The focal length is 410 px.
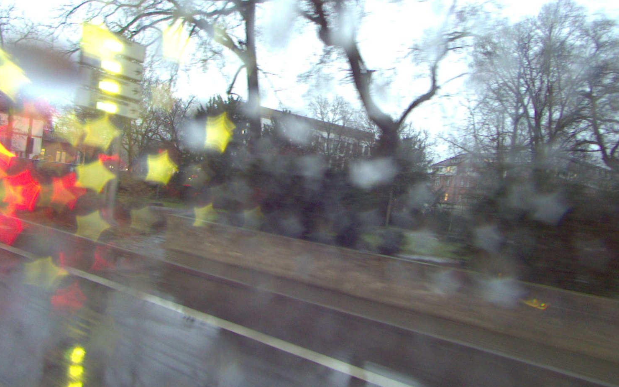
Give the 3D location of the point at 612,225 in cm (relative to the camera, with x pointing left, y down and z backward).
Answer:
(-481, 49, -657)

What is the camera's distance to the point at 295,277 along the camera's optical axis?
7721mm

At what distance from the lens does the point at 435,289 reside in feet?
21.1

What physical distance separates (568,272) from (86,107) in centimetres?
1195

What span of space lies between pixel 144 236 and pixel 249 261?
4467mm

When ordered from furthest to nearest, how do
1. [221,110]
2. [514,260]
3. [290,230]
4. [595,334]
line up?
1. [221,110]
2. [290,230]
3. [514,260]
4. [595,334]

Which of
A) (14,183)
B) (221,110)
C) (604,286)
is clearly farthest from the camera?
(221,110)

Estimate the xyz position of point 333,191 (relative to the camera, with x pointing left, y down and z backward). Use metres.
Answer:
(-0.58, -0.04, -9.87)

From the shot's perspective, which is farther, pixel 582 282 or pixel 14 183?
pixel 14 183

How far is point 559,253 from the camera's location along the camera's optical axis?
271 inches

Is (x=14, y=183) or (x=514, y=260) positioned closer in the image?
(x=514, y=260)

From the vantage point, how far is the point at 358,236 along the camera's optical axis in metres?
11.0

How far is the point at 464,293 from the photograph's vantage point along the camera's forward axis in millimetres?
6213

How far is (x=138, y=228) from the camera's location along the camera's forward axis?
41.8 ft

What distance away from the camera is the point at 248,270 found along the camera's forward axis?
326 inches

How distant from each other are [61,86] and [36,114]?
0.96 meters

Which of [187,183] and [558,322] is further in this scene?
[187,183]

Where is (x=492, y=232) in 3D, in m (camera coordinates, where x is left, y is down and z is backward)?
(-3.41, 0.71, -7.69)

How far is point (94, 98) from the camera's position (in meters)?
11.6

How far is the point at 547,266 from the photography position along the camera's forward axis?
275 inches

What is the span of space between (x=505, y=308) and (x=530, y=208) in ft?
6.98

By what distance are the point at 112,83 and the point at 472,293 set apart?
1090 centimetres

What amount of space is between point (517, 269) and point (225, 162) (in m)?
28.0
